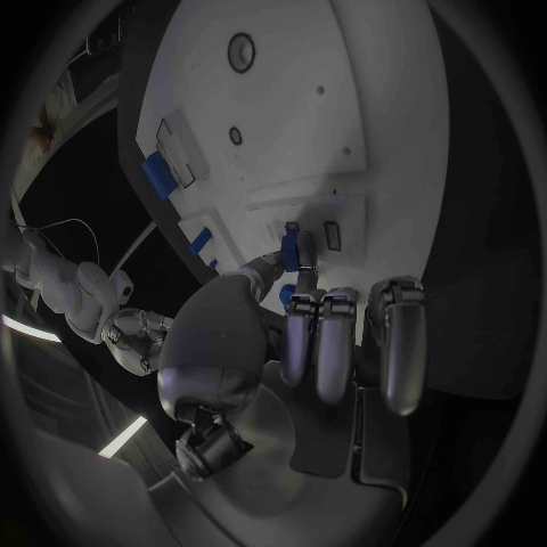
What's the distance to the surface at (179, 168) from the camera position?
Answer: Roughly 15.0 cm.
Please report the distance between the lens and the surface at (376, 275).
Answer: Roughly 12.7 cm.
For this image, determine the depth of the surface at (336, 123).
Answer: Roughly 6.6 cm.
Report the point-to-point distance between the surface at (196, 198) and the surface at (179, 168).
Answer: Roughly 6.2 cm.
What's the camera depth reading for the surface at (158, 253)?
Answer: Roughly 120.7 cm.
